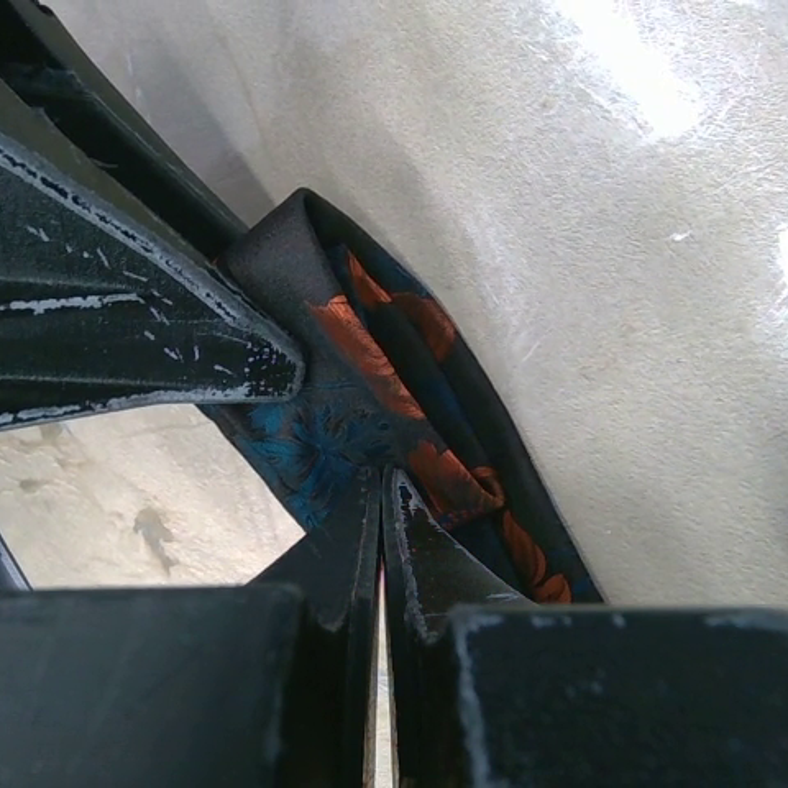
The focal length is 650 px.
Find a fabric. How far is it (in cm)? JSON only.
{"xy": [398, 393], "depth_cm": 13.6}
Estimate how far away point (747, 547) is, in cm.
13.8
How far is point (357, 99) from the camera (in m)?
0.158
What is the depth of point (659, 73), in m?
0.131
